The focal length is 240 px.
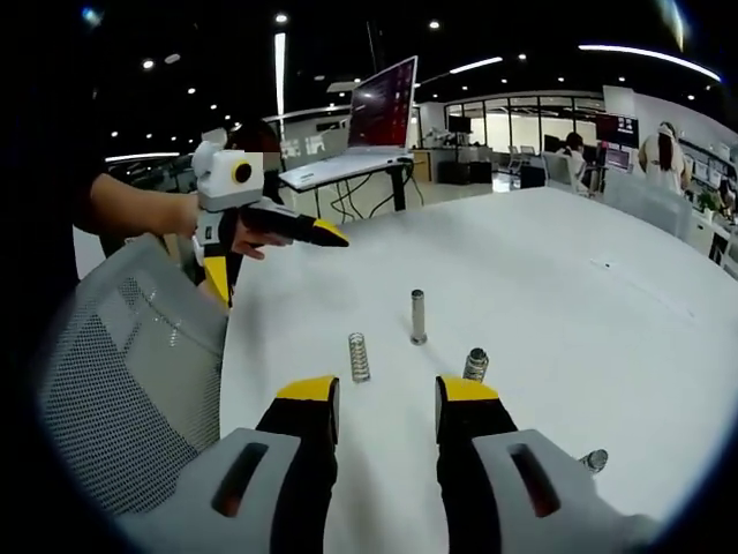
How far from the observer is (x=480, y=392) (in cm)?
8.2

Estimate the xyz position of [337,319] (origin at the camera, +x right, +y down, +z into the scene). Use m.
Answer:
(-0.050, 0.055, 0.282)

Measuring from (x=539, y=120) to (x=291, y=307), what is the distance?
247.50 inches

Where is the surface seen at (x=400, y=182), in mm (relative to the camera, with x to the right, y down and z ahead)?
(65, -270, 707)

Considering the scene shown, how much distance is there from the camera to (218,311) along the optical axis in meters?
0.299

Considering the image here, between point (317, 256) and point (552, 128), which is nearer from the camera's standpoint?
point (317, 256)

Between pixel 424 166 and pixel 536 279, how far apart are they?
5.025 metres

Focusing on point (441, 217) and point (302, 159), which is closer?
point (441, 217)

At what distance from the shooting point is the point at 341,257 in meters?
0.429

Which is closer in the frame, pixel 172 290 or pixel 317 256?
pixel 172 290

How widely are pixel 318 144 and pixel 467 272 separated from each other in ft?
19.024

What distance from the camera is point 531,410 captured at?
0.474 ft

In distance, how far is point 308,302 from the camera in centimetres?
31.9

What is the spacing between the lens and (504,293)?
0.284 metres

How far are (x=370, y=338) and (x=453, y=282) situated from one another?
14.3 cm

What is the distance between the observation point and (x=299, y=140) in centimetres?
493.7

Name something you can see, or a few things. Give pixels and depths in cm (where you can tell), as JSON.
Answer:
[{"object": "sprung pin", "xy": [473, 365], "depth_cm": 14.4}, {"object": "mesh chair", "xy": [128, 382]}]

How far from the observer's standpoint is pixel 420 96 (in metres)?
4.746
